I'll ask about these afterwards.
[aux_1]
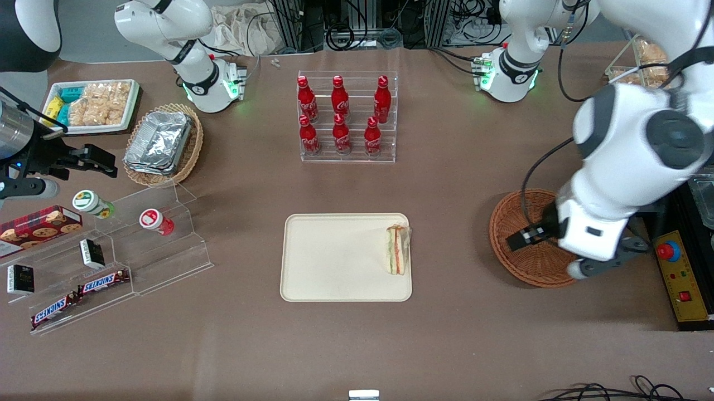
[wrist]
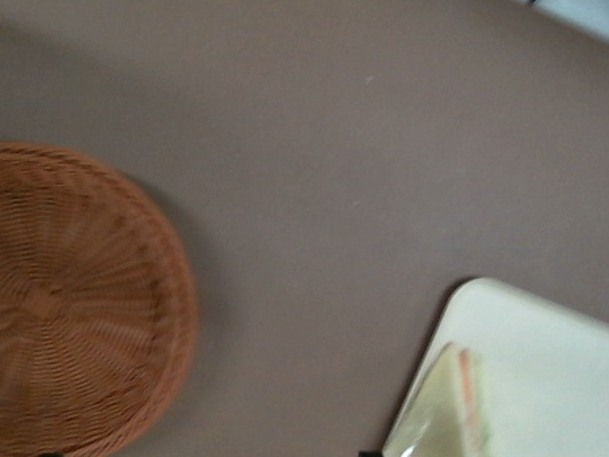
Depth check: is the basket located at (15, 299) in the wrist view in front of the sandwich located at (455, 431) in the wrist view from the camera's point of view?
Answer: yes
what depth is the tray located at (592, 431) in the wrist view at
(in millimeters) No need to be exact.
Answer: Its depth is about 561 millimeters.
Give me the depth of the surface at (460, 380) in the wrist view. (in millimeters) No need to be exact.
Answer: Roughly 537 millimeters from the viewpoint.
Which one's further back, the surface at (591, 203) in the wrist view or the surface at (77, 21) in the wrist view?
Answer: The surface at (591, 203) in the wrist view lies farther out.
